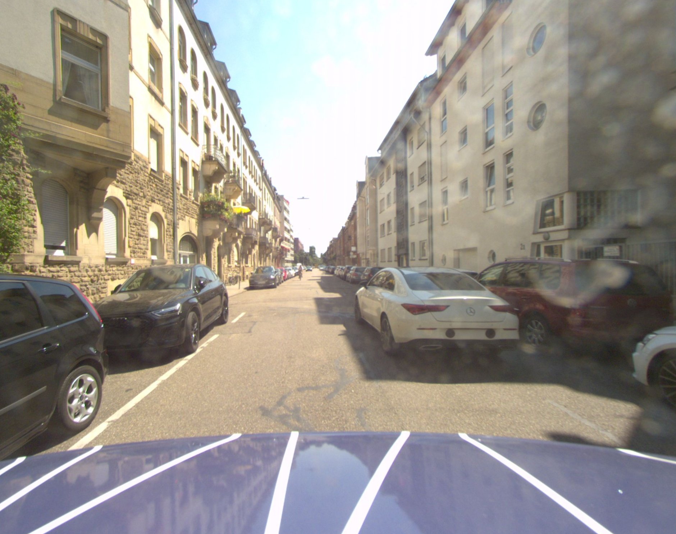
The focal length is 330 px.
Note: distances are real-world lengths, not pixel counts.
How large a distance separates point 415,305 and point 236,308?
9.12m

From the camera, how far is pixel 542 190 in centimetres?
1283

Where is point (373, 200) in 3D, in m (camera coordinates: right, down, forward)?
(4.06, -8.15, 41.36)

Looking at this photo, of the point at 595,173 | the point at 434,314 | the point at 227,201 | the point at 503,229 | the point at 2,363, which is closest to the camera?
the point at 2,363

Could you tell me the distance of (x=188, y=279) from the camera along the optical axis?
6.53 meters

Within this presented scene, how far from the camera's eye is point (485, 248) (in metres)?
16.6

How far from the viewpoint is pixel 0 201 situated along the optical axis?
5782mm

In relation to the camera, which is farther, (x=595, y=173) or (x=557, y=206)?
(x=557, y=206)

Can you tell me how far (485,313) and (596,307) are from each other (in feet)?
6.52

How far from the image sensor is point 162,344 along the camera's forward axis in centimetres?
482

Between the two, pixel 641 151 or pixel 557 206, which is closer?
pixel 641 151

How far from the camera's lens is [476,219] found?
17.5m

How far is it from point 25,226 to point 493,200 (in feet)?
57.8

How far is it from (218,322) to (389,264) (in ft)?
92.4

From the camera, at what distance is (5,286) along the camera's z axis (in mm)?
6018

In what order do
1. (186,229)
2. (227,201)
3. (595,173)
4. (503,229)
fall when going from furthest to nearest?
(227,201), (186,229), (503,229), (595,173)

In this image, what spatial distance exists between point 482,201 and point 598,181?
18.0 ft

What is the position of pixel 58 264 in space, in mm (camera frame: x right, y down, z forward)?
(-7197, -56, 7535)

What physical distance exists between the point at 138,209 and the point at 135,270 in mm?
2357

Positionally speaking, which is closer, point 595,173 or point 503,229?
point 595,173

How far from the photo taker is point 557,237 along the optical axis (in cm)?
1210

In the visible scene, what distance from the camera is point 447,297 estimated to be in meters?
4.97

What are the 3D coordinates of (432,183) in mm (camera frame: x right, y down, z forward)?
(6161, -5552, 23064)
